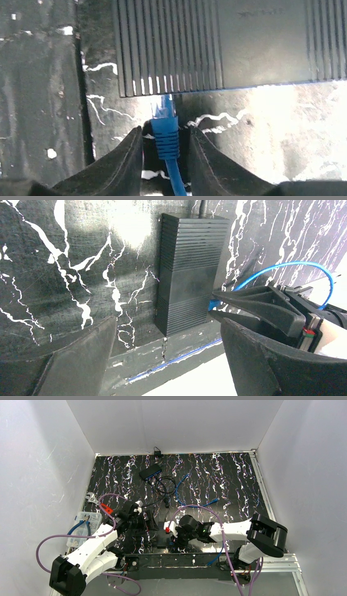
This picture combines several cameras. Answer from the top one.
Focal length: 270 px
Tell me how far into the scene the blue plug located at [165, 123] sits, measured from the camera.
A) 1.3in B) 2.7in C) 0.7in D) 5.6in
D
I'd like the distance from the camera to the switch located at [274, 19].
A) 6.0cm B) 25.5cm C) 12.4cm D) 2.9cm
C
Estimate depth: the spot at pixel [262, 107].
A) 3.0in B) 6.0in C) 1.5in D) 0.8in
B
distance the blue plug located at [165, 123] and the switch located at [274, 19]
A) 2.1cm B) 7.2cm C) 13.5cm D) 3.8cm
B
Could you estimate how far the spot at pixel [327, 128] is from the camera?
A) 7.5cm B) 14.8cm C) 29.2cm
B
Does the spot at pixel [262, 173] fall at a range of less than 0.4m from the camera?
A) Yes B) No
A
